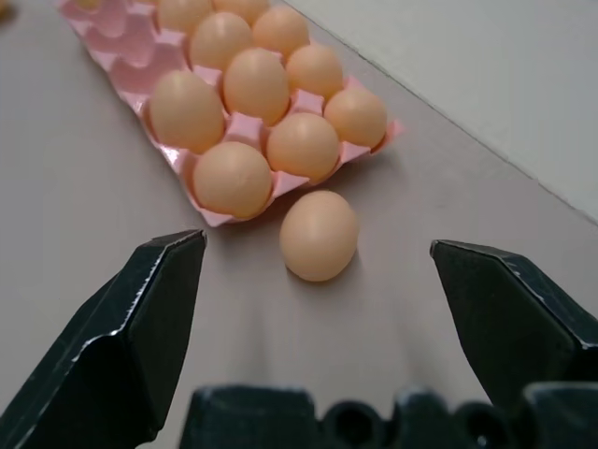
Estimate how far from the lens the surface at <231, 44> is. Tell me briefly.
Its depth is about 229 millimeters.
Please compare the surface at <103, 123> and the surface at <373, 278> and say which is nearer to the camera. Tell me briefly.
The surface at <373, 278> is closer to the camera.
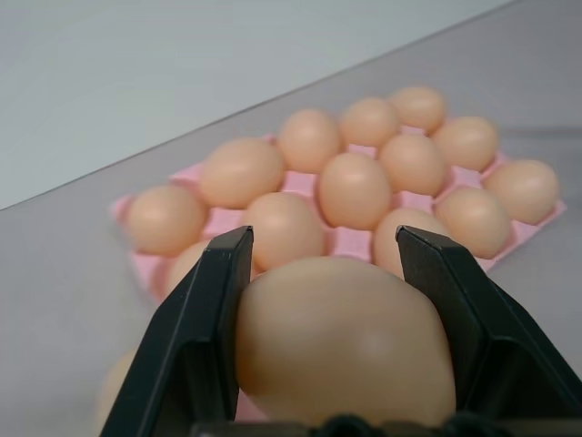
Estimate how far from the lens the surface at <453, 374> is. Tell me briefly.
Its depth is about 69 millimeters.
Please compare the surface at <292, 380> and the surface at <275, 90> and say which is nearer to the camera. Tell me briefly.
The surface at <292, 380> is closer to the camera.
